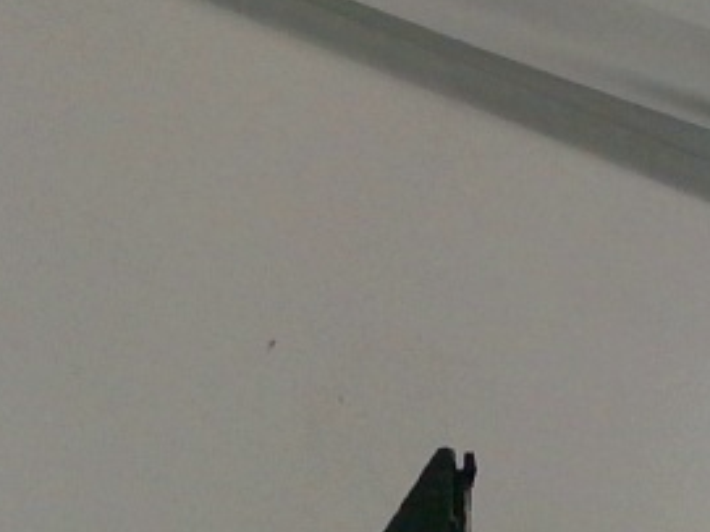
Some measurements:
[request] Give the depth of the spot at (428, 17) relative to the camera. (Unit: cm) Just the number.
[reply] 83.0
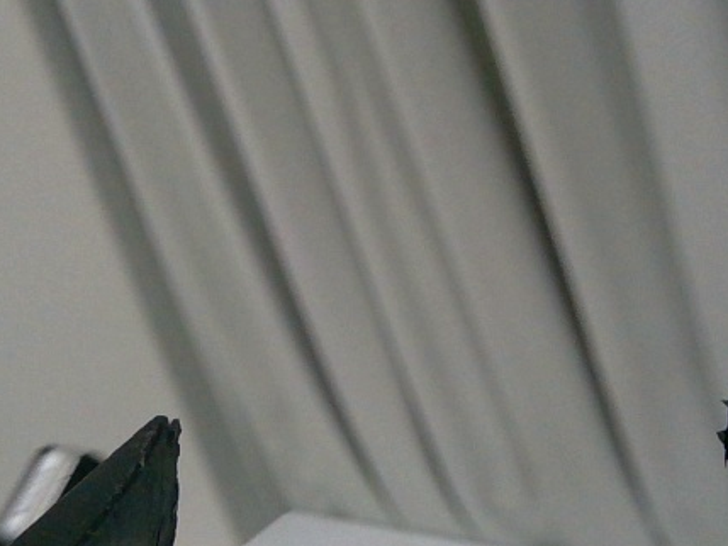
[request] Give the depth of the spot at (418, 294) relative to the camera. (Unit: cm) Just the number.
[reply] 64.8
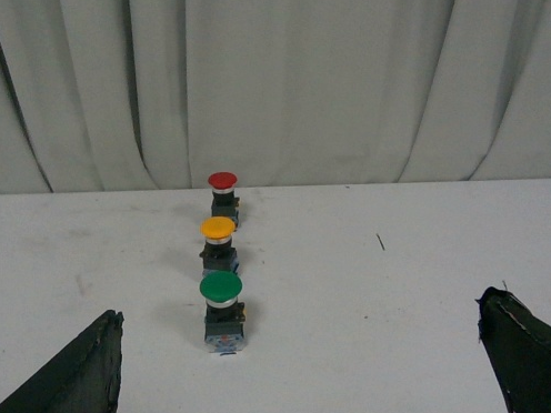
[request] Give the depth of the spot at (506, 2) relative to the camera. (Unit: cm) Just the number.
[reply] 56.5
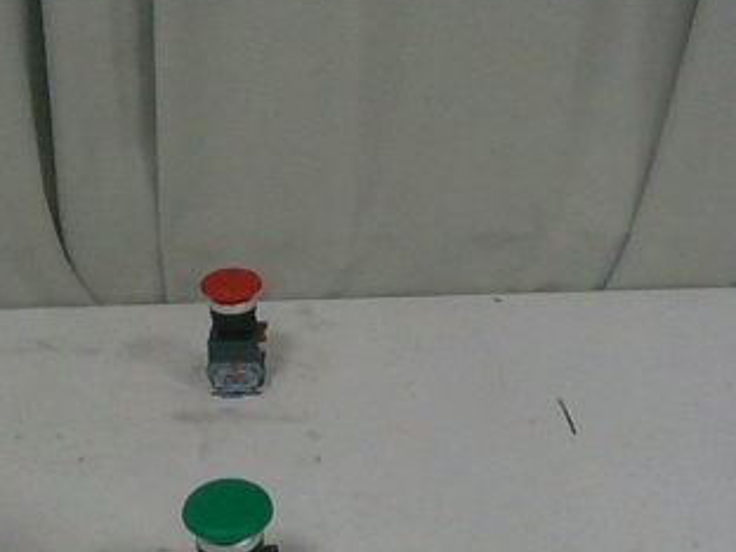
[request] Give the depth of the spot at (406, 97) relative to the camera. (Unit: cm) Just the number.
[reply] 63.2
